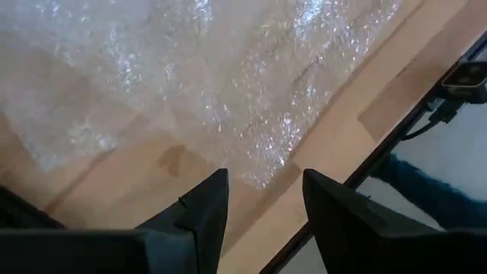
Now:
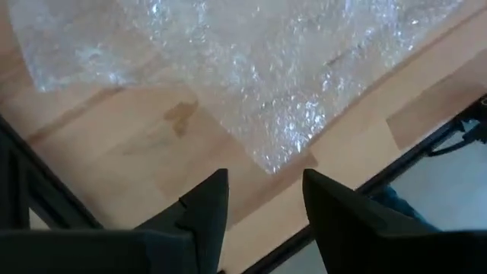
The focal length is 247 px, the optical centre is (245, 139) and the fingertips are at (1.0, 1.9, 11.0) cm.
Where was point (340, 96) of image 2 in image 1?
[310, 109]
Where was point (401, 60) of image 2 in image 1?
[359, 63]
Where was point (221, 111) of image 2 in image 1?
[205, 149]
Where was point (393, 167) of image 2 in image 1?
[371, 158]
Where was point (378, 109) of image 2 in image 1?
[348, 112]
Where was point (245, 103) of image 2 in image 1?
[224, 137]
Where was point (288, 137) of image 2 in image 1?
[269, 156]
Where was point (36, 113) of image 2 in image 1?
[46, 187]
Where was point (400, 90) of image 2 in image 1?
[364, 89]
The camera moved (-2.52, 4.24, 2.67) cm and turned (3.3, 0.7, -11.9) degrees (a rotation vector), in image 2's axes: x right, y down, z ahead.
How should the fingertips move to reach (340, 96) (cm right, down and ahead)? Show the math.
Same point in image 1: (310, 109)
Lens distortion: small
With the camera's turn undone = (310, 109) rotated by (-3.3, -0.7, 11.9) degrees = (310, 137)
Parallax in y = 137 - 96 = 41 px
Pixels from centre = 137 - 139 = -2 px
Depth = (focal length × move down - pixels from centre × move ahead) / parallax = (247 × 4.24 - (-2) × 2.67) / 41 = (1047.28 - (-5.34)) / 41 = 1052.62 / 41 = 25.7 cm
Right of the camera = (x - centre x) × depth / focal length = (340 - 245) × 25.7 / 247 = 9.9 cm
Down from the camera = (y - centre y) × depth / focal length = (96 - 139) × 25.7 / 247 = -4.5 cm
From the fingertips = (right, down, depth) - fingertips = (9.9, -4.5, 25.7) - (1.0, 1.9, 11.0) = (8.9, -6.4, 14.7) cm
If I closed now, would that point be between the fingertips? no
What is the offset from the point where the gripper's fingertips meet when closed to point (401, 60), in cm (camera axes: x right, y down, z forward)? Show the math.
Same point in image 1: (359, 63)
Lens distortion: small
With the camera's turn undone = (359, 63) rotated by (-3.3, -0.7, 11.9) degrees = (365, 103)
Parallax in y = 103 - 60 = 43 px
Pixels from centre = 103 - 139 = -36 px
Depth = (focal length × move down - pixels from centre × move ahead) / parallax = (247 × 4.24 - (-36) × 2.67) / 43 = (1047.28 - (-96.12)) / 43 = 1143.4 / 43 = 26.6 cm
Right of the camera ≈ 17.0 cm
Down from the camera ≈ -8.6 cm
From the fingertips = (right, down, depth) - fingertips = (17.0, -8.6, 26.6) - (1.0, 1.9, 11.0) = (16.0, -10.5, 15.6) cm
If I closed now, would that point be between the fingertips? no
